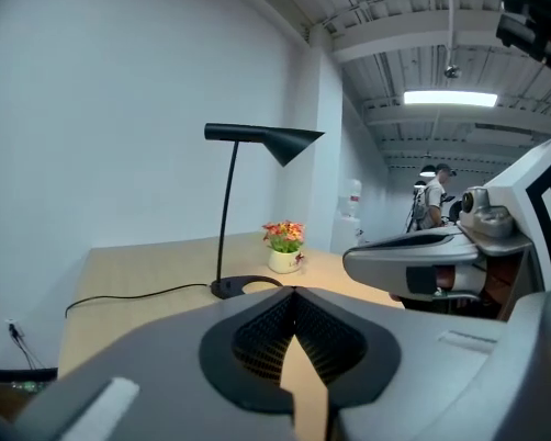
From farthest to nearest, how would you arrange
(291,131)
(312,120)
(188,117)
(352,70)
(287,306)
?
1. (352,70)
2. (312,120)
3. (188,117)
4. (291,131)
5. (287,306)

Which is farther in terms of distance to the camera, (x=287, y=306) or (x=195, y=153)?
(x=195, y=153)

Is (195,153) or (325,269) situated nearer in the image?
(325,269)

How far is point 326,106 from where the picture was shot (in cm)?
124.2

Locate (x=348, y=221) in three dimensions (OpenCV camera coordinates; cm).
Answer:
(80.0, 1.5, 171.7)

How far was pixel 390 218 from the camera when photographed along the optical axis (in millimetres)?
4663

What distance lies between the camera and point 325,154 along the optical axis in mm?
1320

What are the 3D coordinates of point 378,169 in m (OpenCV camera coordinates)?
(2.814, -1.381, 3.913)

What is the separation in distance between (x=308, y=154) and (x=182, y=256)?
1.106 meters

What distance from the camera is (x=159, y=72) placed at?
0.539m

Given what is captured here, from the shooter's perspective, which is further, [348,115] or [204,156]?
[348,115]

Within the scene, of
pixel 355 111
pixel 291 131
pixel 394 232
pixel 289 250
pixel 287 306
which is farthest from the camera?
pixel 394 232

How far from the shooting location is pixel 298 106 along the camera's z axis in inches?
49.61

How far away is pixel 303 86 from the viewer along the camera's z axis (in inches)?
47.72

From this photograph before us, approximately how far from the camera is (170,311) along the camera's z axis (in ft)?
1.078

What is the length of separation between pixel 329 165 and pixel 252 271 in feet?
3.973

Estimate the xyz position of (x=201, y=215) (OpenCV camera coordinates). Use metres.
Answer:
(-0.404, -0.023, 0.876)

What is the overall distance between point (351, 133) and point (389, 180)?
3.285 meters

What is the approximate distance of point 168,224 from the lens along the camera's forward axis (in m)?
0.754

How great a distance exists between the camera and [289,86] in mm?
1171

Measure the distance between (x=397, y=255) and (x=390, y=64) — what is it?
2.901 m

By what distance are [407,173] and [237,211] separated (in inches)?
220.97

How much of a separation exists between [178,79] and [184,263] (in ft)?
2.879
